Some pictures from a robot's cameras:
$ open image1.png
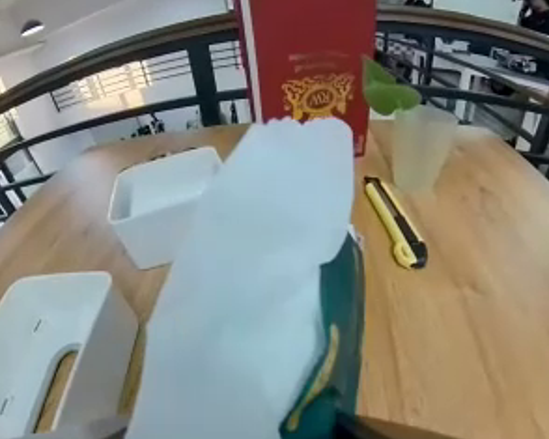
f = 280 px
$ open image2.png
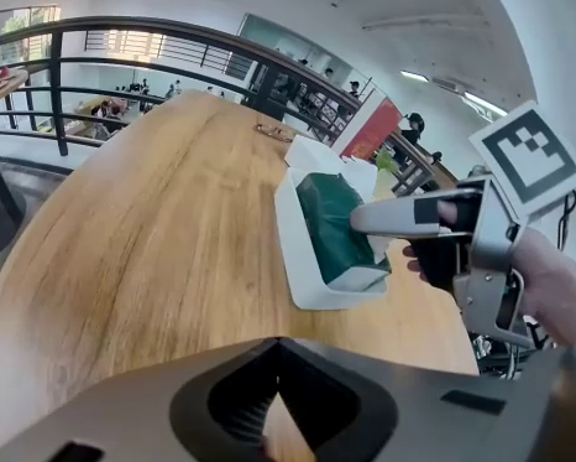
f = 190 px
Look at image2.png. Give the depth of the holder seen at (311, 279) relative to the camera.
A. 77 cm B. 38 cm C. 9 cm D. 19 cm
D
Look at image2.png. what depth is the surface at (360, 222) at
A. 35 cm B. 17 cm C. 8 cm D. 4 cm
B
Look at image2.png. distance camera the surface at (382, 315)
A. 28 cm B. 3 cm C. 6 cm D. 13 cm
A
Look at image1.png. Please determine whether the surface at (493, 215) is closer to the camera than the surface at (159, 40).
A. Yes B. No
A
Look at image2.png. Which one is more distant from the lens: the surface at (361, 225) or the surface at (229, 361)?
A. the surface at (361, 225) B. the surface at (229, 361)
A
